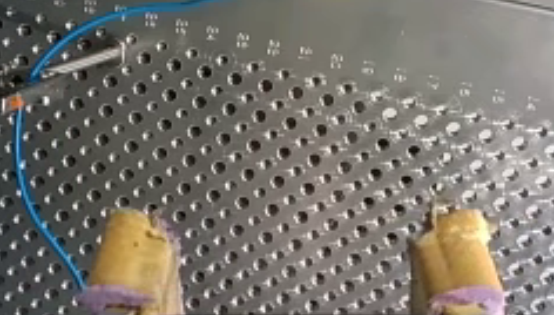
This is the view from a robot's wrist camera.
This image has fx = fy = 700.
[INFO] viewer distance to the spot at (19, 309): 51 cm.
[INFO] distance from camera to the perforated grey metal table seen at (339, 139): 44 cm.
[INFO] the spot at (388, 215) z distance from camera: 45 cm.
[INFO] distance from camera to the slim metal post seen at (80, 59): 40 cm.
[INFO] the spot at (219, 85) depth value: 45 cm.
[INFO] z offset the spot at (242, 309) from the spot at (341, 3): 7 cm.
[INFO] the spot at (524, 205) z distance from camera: 44 cm.
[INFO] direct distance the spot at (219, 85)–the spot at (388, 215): 14 cm.
